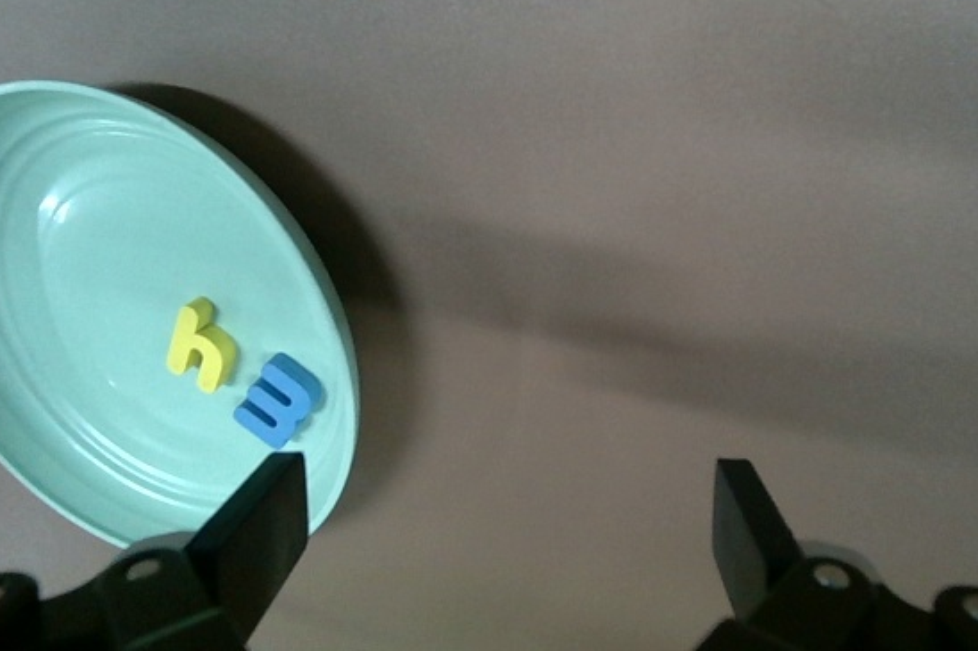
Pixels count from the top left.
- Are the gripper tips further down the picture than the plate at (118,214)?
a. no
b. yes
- b. yes
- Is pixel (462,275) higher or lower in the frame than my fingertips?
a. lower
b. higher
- b. higher
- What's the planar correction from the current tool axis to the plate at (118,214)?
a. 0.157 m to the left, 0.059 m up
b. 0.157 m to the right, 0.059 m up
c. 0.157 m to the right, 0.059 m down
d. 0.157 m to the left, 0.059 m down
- a. 0.157 m to the left, 0.059 m up
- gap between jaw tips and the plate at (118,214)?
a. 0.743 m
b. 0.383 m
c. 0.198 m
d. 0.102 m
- c. 0.198 m
